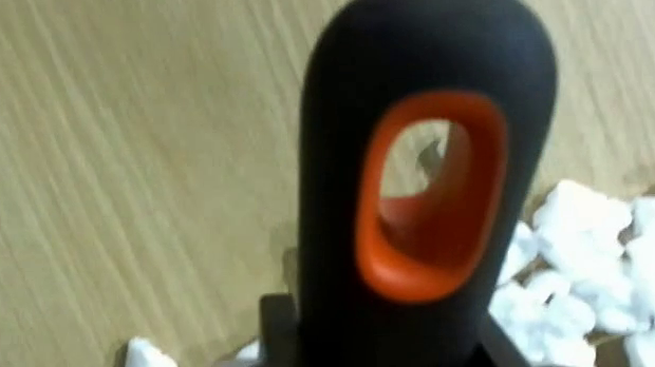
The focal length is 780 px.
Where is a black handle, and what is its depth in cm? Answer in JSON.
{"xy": [434, 52], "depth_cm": 9.7}
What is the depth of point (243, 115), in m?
0.287
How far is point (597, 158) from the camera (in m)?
0.289
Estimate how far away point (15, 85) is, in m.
0.285
